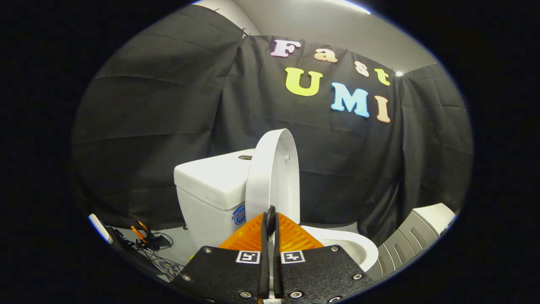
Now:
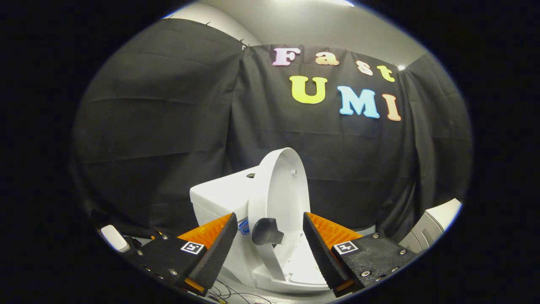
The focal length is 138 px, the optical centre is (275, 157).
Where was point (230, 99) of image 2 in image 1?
[223, 83]
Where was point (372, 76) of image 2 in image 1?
[368, 77]
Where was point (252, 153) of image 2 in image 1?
[239, 139]
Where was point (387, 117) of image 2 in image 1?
[377, 118]
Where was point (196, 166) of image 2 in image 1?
[180, 150]
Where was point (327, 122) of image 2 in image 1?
[317, 115]
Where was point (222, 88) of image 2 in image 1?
[215, 72]
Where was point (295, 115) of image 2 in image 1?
[286, 105]
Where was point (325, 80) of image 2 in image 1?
[320, 75]
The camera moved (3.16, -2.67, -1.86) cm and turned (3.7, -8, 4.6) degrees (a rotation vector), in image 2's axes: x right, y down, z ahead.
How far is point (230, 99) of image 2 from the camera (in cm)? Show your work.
In image 1: (223, 83)
Lens distortion: too large to triangulate
Estimated depth ≈ 98.0 cm
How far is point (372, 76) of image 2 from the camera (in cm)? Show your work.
In image 1: (368, 77)
Lens distortion: too large to triangulate
Estimated depth ≈ 81.5 cm
